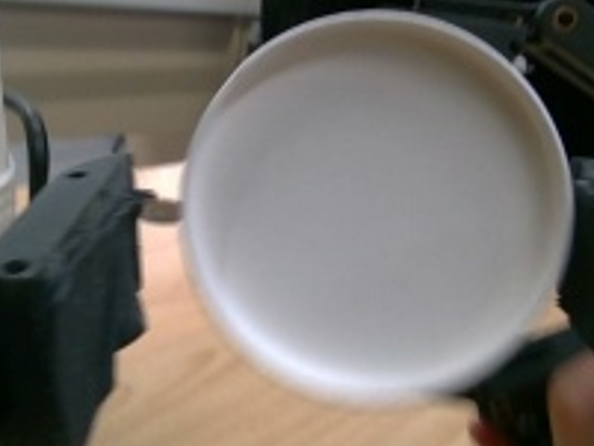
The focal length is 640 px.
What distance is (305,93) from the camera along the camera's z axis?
0.303 feet

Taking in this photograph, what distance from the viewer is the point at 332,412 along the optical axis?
0.990ft

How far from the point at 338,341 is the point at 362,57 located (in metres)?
0.040

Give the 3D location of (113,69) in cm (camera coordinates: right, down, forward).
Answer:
(-48.7, -40.9, 167.9)

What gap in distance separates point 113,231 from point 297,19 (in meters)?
1.408

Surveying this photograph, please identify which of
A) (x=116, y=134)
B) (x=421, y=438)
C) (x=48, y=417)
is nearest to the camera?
(x=48, y=417)

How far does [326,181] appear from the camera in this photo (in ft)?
0.299

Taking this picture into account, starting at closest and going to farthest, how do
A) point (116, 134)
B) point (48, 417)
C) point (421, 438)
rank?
point (48, 417), point (421, 438), point (116, 134)

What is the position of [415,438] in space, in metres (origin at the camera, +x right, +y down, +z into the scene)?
(0.053, 0.097, 0.294)

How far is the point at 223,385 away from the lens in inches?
12.09

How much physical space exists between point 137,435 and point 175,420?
0.018 metres

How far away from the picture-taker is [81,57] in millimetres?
1603

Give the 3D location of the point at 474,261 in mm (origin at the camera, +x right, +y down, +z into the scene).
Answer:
(24, 5, 89)

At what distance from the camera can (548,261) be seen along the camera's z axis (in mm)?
87

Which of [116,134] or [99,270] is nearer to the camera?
[99,270]

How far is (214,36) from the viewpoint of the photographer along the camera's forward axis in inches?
73.92

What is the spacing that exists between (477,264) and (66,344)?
5.4cm

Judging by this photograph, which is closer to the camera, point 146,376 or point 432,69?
point 432,69

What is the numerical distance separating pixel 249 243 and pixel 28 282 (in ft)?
0.103

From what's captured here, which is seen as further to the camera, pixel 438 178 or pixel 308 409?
pixel 308 409

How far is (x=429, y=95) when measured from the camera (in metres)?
0.091

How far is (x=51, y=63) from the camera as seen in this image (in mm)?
1552
